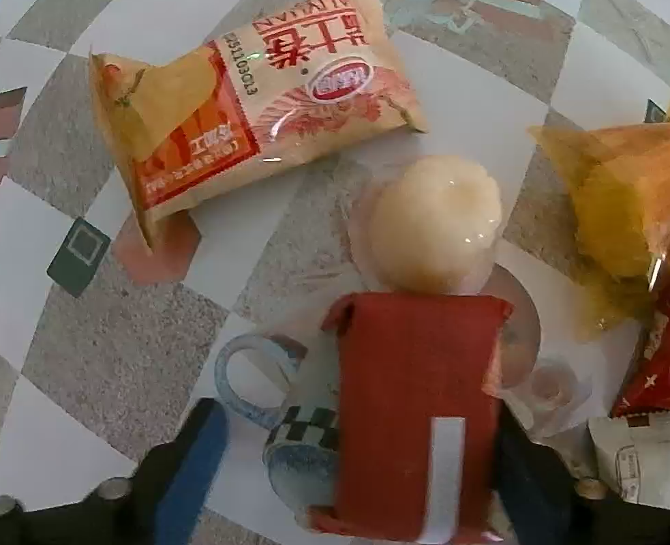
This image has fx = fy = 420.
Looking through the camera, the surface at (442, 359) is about 97 mm away.
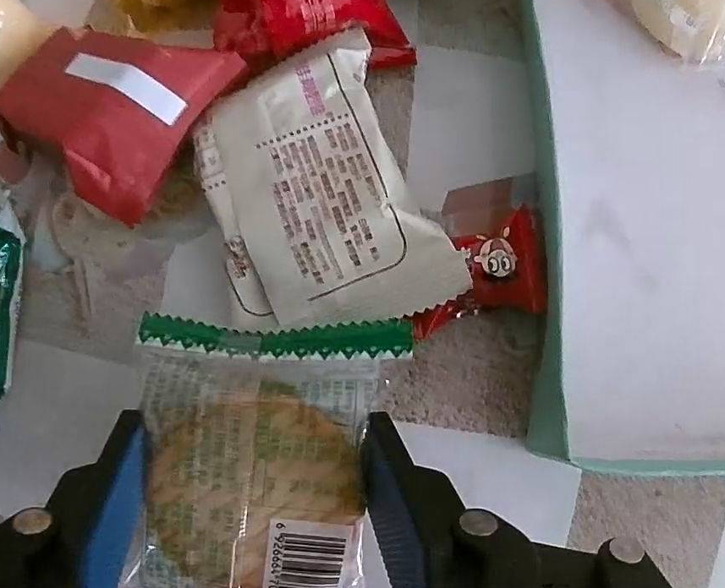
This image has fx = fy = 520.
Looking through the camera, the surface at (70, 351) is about 142 mm away.
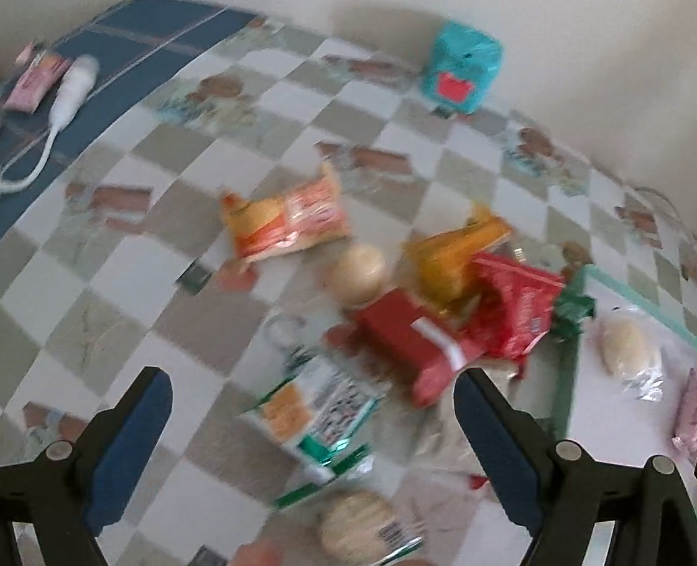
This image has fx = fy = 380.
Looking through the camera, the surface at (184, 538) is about 182 mm away.
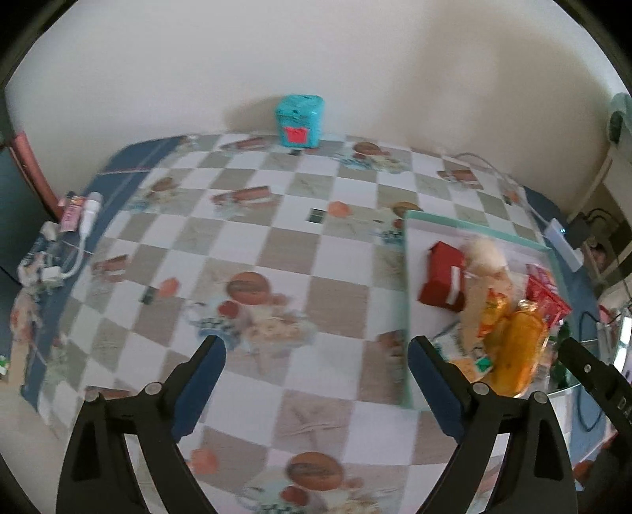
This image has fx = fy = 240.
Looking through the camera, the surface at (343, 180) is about 359 mm away.
